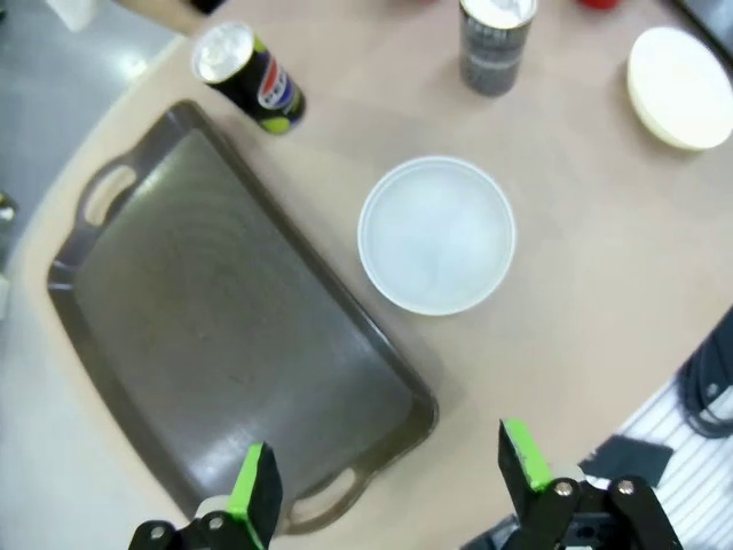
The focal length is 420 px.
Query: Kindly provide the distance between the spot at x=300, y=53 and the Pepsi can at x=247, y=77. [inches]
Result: Around 5 inches.
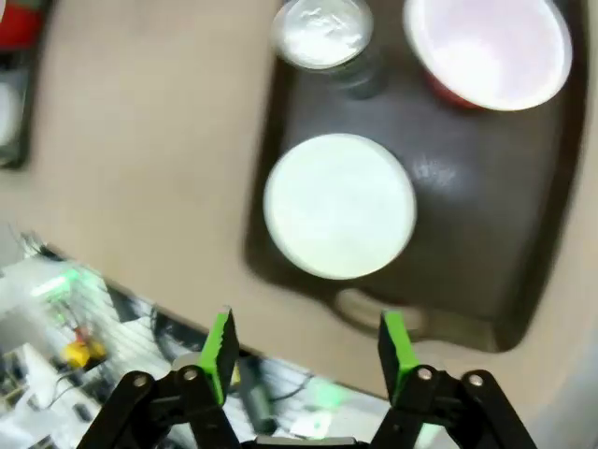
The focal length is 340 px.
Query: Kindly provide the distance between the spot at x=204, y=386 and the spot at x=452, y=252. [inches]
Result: Around 10 inches.
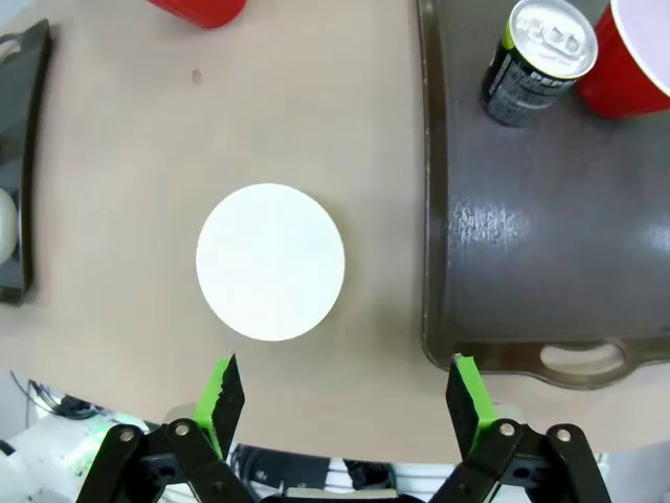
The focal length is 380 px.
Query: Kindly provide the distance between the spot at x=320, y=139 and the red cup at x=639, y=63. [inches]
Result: Around 10 inches.
